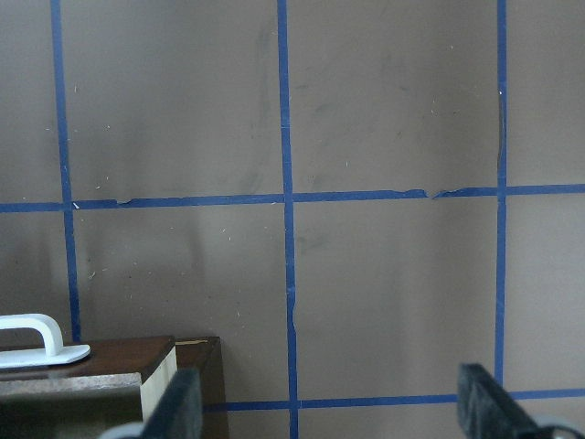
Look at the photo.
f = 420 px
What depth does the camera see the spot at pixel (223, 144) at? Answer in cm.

46

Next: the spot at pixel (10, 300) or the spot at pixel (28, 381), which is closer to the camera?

spot at pixel (28, 381)

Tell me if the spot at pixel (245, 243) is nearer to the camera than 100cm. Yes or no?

Yes.

